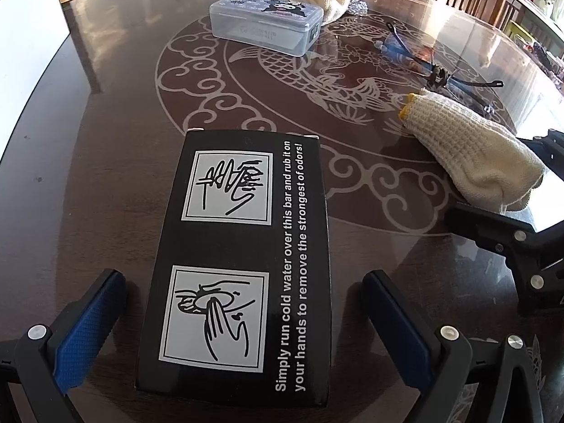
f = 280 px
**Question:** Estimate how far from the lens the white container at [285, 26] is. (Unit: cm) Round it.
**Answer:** 19

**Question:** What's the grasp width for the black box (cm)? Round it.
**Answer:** 6

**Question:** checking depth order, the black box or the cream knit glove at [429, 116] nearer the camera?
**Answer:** black box

